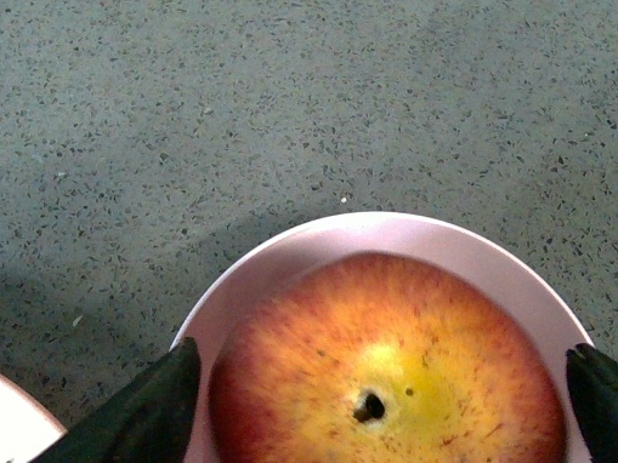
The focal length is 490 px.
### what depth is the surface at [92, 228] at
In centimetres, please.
That's 18.4 centimetres.

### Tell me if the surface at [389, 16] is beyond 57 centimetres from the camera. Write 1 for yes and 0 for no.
0

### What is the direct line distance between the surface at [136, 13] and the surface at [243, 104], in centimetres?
The distance is about 7.6 centimetres.

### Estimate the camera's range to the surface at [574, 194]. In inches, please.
Approximately 7.8 inches.

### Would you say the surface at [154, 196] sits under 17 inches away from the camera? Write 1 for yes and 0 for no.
1

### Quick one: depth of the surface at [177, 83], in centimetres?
The depth is 21.9 centimetres.

